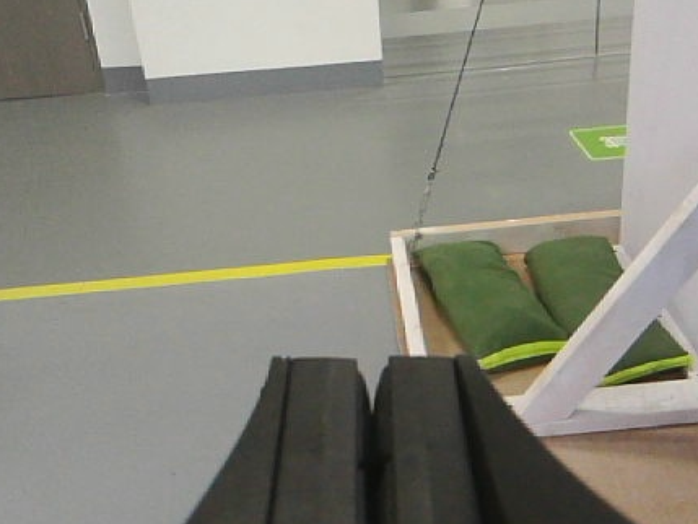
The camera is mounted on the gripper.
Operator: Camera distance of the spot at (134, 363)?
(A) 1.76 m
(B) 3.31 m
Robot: (A) 1.76 m
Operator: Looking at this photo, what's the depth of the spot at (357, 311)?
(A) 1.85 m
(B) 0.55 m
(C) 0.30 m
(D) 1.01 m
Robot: (A) 1.85 m
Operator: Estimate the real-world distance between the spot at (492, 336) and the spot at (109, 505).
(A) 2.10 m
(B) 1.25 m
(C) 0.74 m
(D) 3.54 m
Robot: (C) 0.74 m
